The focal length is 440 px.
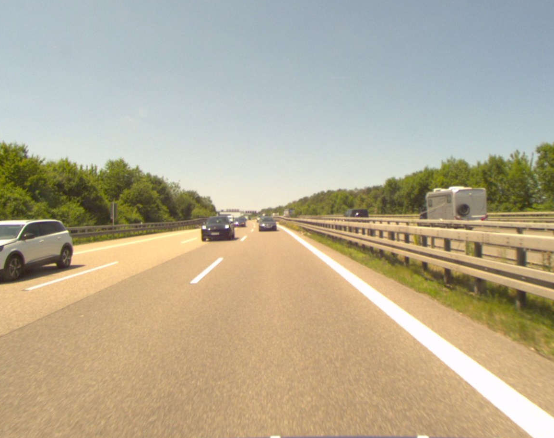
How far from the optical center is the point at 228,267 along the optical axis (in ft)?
44.9

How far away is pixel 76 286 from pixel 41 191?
2771cm

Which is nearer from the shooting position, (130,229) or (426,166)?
(130,229)

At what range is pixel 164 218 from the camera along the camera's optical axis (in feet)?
200

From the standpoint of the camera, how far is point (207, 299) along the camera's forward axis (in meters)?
8.63

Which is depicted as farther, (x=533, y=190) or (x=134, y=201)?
(x=134, y=201)

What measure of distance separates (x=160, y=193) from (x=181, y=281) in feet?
163

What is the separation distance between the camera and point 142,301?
8746 millimetres

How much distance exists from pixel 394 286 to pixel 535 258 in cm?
428

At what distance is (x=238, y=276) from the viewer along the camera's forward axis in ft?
38.9

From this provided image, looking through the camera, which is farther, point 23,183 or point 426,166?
point 426,166

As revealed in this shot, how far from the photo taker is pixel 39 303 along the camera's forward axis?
895 cm

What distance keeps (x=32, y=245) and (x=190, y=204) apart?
62.6 m

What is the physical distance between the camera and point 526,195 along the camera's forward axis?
1656 inches

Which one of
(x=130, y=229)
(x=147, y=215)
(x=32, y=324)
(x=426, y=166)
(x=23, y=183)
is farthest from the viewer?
(x=426, y=166)

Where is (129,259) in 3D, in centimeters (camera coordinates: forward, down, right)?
(1781, 166, -605)

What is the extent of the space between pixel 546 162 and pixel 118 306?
40720mm

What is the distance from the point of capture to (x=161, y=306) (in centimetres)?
816

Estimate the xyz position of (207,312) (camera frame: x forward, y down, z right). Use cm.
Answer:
(760, 162, -122)

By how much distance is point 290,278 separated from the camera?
11.3 meters

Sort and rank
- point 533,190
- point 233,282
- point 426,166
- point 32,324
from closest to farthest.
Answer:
point 32,324 → point 233,282 → point 533,190 → point 426,166

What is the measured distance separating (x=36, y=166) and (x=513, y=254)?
36387 mm

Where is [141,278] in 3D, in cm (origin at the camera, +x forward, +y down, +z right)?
(1196, 165, -374)
